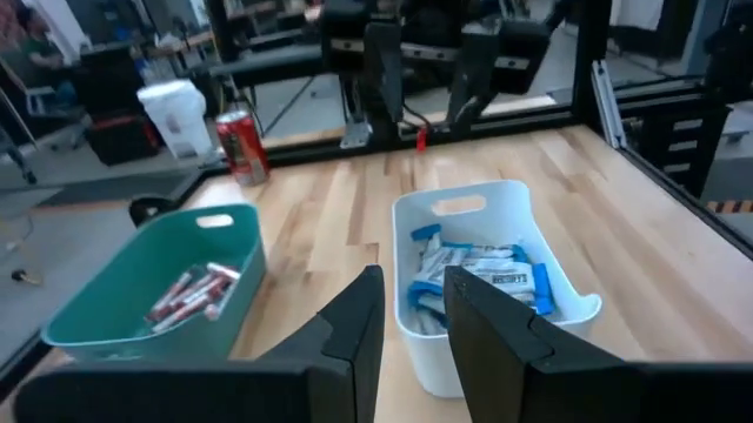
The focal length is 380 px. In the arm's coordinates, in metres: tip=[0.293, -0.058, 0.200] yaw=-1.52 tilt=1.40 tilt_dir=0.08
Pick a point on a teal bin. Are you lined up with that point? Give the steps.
Teal bin: at (98, 328)
Where the gripper would land if lowered vertically: below the picture
Error right in the picture ≈ -0.310 m
Error up in the picture ≈ 0.174 m
Picture right, in the arm's axes = (cos(yaw), sin(yaw)) = (cos(-1.52), sin(-1.52)) = (0.051, -0.999)
Picture up, in the arm's axes = (-sin(yaw), cos(yaw)) = (0.999, 0.051)
Move = error right · picture right + error up · picture up = -0.310 · (0.051, -0.999) + 0.174 · (0.999, 0.051) = (0.158, 0.319) m
Target = tip + move = (0.293, -0.058) + (0.158, 0.319) = (0.451, 0.261) m
Distance to move = √(0.158² + 0.319²) = 0.356 m
Lined up (within 0.02 m)? 0.356 ≥ 0.02, so no
